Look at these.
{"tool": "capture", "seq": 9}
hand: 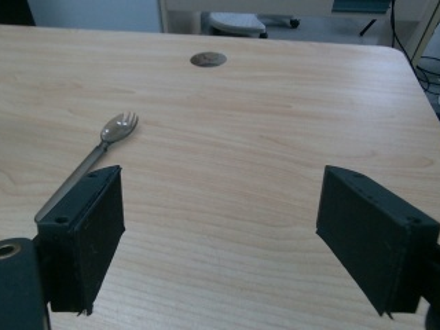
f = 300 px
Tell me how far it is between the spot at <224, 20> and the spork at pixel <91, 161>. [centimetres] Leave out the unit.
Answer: 192.7
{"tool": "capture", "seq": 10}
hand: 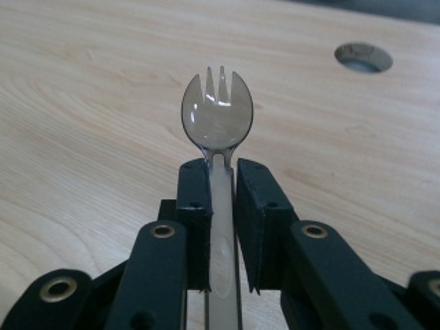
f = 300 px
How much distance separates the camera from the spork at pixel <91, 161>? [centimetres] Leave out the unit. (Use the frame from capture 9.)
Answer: 24.7
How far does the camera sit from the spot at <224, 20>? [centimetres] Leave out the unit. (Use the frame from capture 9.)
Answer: 192.7
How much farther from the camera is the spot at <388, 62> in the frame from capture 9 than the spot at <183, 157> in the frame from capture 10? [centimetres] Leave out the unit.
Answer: 18.7
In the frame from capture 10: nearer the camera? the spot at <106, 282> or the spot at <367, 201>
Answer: spot at <106, 282>
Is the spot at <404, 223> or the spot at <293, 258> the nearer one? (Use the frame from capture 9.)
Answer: spot at <404, 223>
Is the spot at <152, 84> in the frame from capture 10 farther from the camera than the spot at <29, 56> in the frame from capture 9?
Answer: no
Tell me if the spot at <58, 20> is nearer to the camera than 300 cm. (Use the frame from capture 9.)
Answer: yes
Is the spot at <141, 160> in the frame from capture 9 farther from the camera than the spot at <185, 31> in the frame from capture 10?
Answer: no
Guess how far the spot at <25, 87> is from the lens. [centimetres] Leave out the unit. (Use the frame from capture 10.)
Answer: 25.4
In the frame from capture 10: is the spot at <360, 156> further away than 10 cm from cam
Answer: yes
